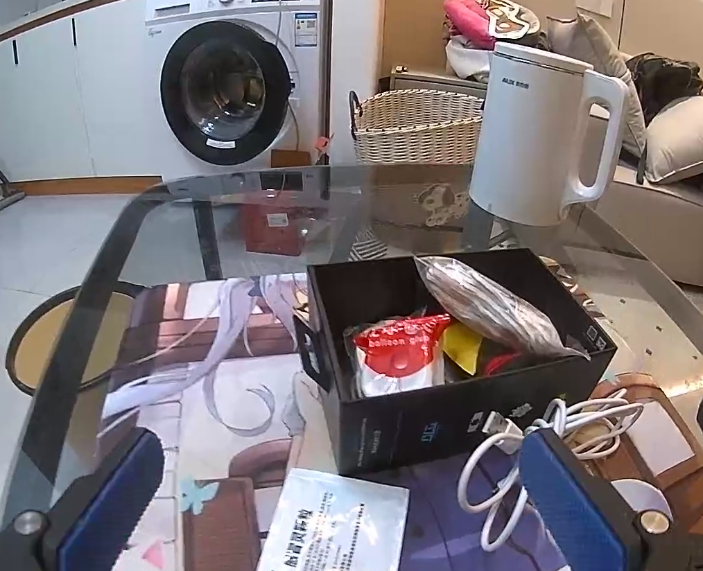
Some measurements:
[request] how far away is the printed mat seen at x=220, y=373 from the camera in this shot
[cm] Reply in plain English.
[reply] The printed mat seen at x=220, y=373 sits about 29.7 cm away.
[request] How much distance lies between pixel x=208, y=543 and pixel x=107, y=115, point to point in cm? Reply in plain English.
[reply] Estimated: 171.0 cm.
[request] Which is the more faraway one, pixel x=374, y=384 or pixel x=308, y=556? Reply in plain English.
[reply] Pixel x=374, y=384 is deeper.
